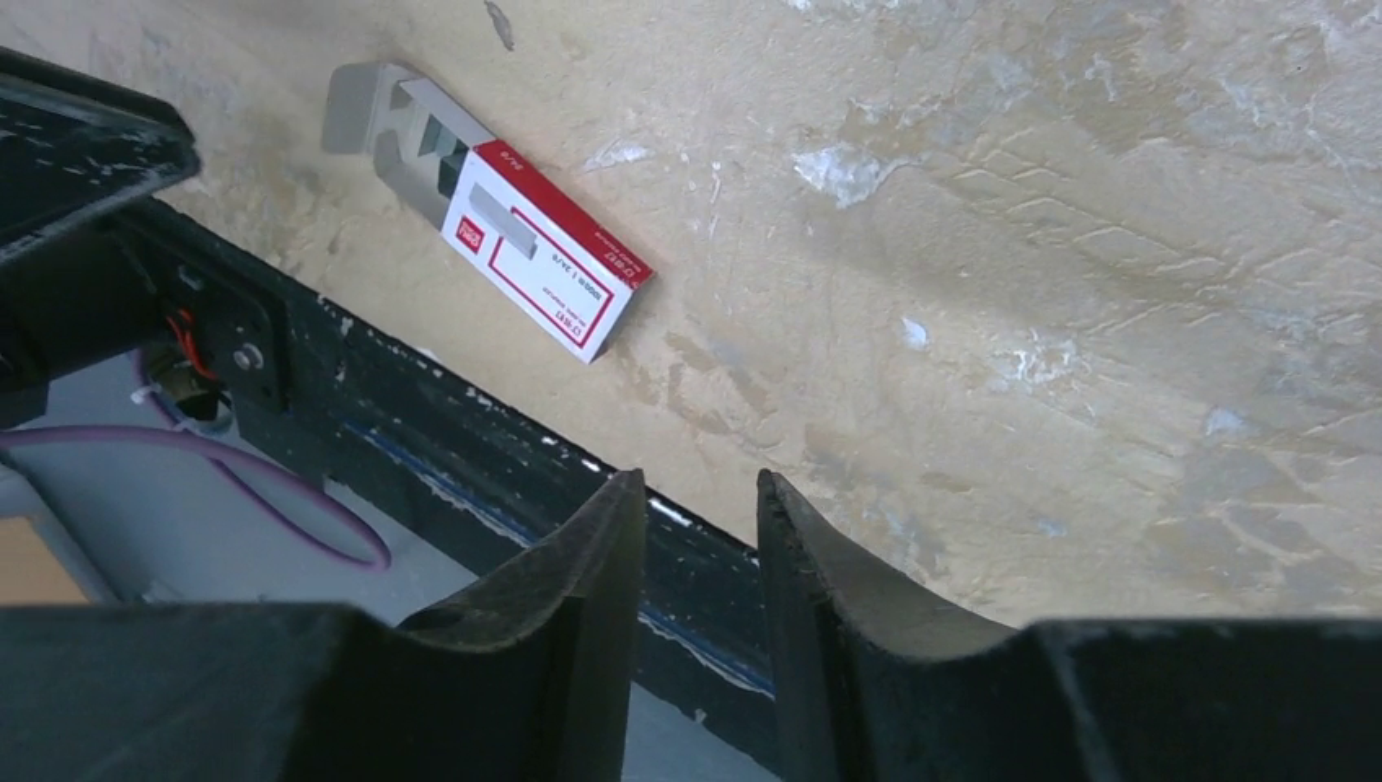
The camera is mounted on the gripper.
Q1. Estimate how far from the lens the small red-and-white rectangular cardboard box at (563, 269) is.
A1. 22.2 cm, roughly.

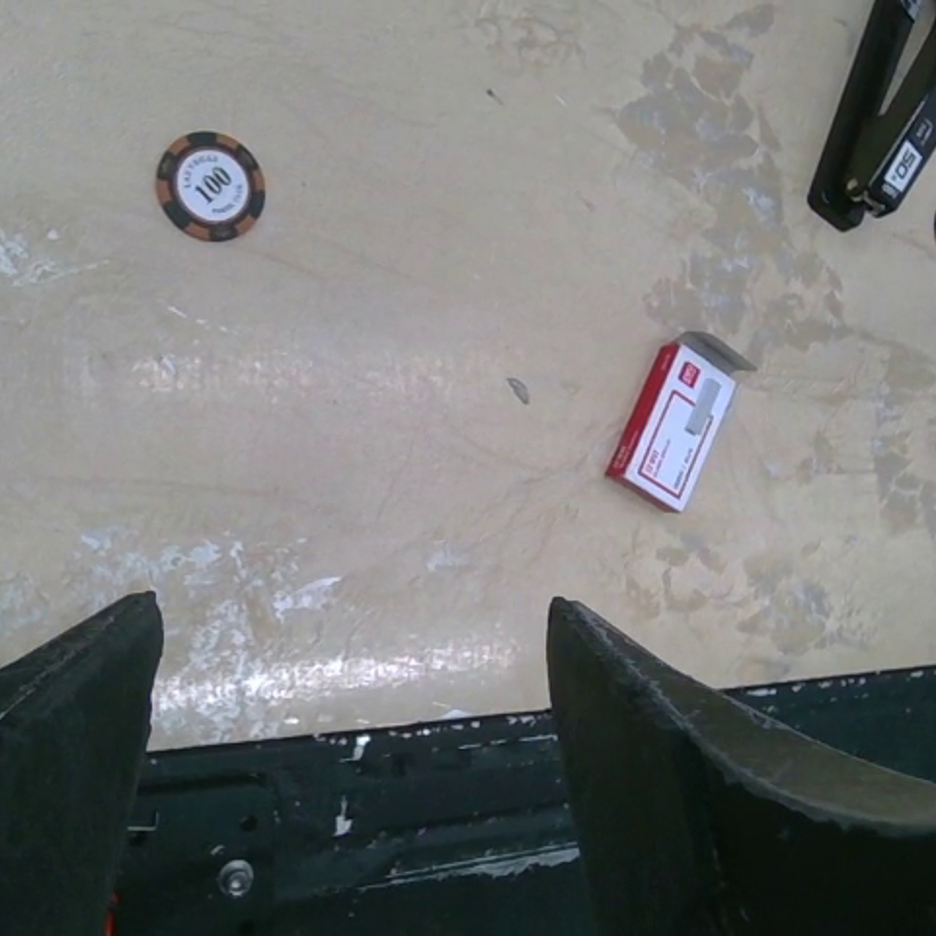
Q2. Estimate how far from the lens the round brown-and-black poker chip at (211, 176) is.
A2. 30.8 cm, roughly.

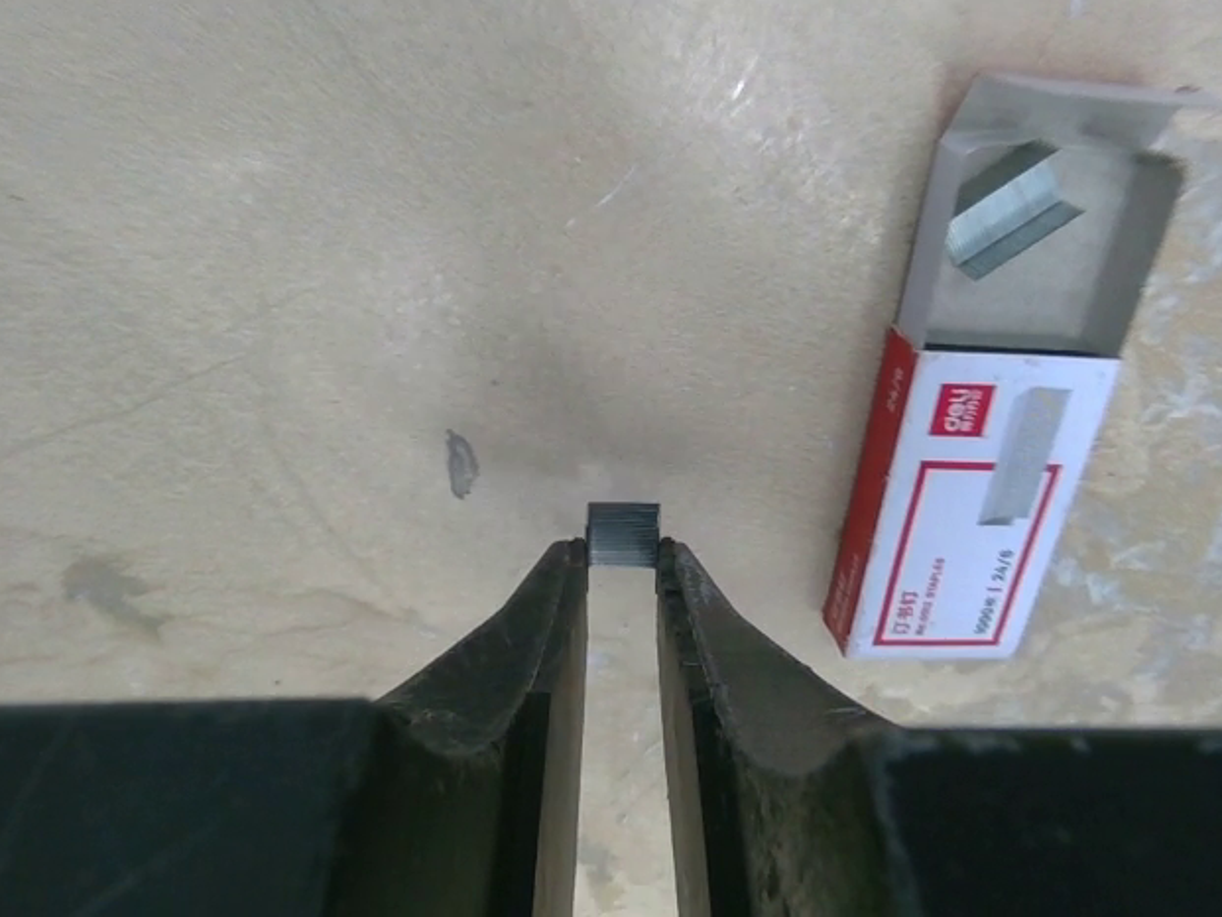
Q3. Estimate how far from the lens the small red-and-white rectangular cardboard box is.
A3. 15.7 cm, roughly.

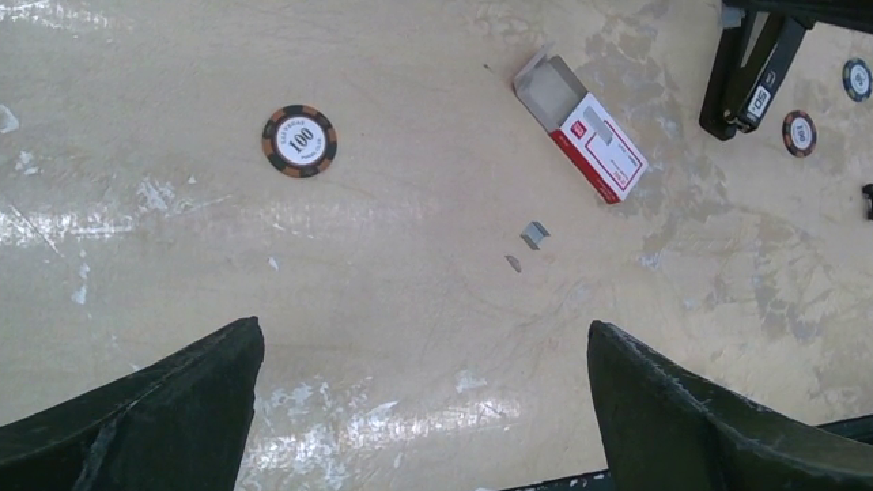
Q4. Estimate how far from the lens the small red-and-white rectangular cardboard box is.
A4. 38.6 cm, roughly.

